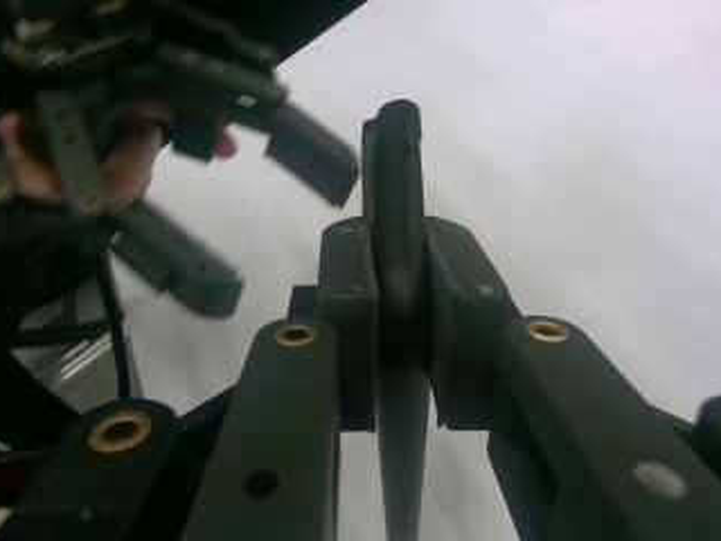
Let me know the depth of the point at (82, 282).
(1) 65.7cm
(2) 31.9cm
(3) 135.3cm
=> (3) 135.3cm
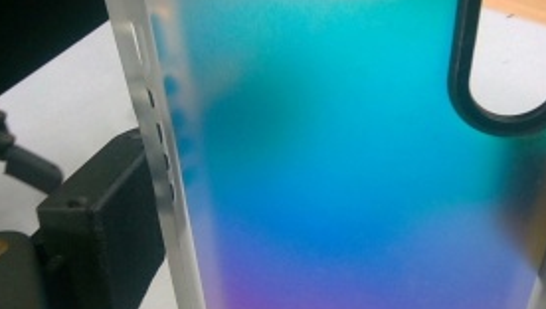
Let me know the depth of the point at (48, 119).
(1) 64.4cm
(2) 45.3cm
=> (2) 45.3cm
